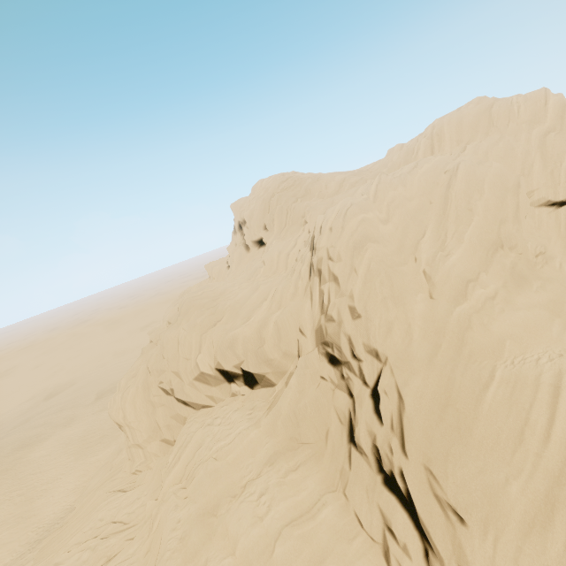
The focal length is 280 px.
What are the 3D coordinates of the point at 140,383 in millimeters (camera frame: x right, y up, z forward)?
(-9692, -6811, 19203)

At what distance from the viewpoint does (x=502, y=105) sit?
62.4 feet

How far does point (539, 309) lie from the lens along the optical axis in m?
11.4

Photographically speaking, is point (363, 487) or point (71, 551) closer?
point (363, 487)

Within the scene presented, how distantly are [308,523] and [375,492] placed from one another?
285cm

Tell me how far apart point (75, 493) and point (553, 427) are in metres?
44.5

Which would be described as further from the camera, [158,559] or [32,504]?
[32,504]

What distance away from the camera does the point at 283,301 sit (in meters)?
16.4

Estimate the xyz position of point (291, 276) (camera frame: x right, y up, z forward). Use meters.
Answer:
(0.51, 0.40, 17.19)

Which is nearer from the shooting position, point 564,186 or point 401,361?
point 401,361

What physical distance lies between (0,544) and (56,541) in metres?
20.4

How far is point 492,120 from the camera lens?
19.1 meters

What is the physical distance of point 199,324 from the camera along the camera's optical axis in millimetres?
16859

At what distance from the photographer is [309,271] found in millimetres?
15930

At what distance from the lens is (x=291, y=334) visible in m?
15.6

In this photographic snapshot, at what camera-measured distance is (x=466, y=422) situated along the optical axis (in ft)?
30.6

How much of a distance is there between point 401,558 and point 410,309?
871 cm

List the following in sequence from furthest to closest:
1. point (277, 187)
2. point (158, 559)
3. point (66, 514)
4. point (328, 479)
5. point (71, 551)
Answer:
point (66, 514)
point (277, 187)
point (71, 551)
point (328, 479)
point (158, 559)

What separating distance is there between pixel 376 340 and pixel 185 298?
13.0 m

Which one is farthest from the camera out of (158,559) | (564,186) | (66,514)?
(66,514)

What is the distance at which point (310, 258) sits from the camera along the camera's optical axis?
16078mm

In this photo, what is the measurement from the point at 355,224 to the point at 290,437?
35.6 ft

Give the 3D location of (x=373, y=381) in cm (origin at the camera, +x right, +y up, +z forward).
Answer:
(383, -416, 1195)
